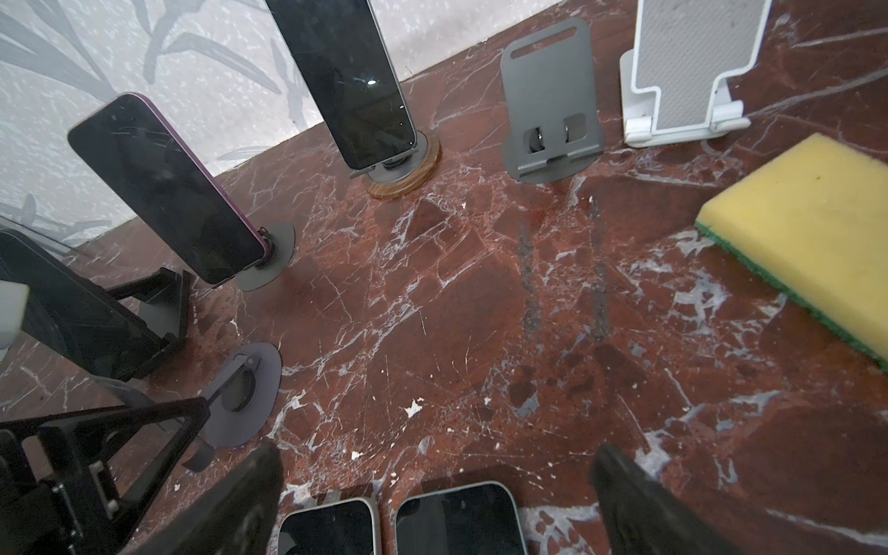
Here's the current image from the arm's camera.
- fingertip approach offset of the grey round-based phone stand at (x=269, y=272) (centimetres): 24.8
- the dark phone at (x=127, y=143) side relative to gripper (left/right): left
- the black phone at (x=328, y=29) approach-axis distance ahead of gripper (centimetres): 22.6
- gripper-frame offset to the white-rimmed phone at (x=337, y=528) (centimetres): left 5.6, down 12.5, forward 4.5
- the dark phone at (x=127, y=143) offset from the jaw tips along pointing direction (centimetres): 20.5
- required vertical TCP shift to the black phone at (x=328, y=29), wrist frame (centimetres): up 13.8
- the grey round-based phone stand at (x=269, y=272) lateral side relative to the gripper: left
